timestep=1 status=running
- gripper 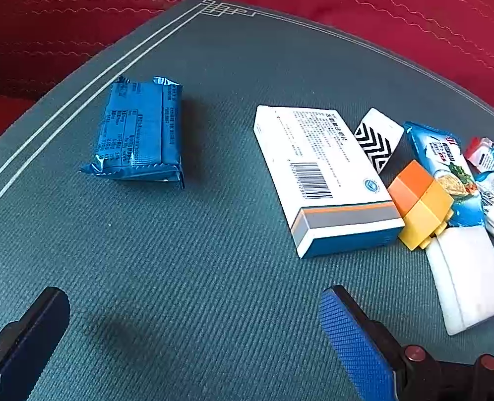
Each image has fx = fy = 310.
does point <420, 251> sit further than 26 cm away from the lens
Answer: no
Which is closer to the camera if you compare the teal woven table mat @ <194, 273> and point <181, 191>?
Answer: teal woven table mat @ <194, 273>
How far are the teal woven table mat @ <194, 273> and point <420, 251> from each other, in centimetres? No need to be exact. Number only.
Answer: 14
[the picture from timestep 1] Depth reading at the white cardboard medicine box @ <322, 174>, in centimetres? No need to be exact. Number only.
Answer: 17
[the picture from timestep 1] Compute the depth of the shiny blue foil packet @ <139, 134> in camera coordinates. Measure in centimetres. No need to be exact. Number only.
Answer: 16
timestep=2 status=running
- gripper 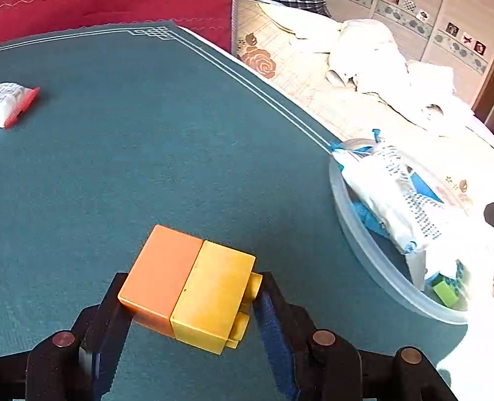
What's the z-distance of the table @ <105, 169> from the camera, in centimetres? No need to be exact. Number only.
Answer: 23
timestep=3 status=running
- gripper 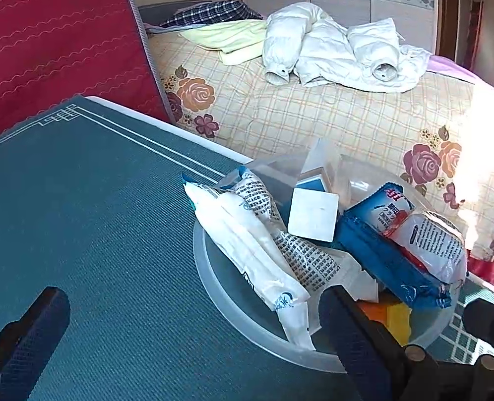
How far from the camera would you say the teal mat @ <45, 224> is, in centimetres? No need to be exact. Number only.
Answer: 27
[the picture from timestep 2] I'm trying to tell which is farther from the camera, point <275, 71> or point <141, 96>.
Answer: point <275, 71>
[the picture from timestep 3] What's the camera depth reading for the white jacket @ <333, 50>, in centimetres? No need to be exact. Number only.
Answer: 96
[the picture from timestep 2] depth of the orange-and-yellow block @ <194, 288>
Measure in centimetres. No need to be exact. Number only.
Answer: 10
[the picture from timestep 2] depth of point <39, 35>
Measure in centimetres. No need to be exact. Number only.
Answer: 38
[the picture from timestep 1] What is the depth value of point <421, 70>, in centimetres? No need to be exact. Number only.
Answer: 41
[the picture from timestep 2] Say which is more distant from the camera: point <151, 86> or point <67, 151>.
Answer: point <151, 86>
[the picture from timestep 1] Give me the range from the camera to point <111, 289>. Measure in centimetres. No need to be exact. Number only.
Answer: 12
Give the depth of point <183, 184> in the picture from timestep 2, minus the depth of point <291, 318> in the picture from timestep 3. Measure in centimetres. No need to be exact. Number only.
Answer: 8
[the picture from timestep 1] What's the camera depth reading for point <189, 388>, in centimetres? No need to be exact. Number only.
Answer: 11
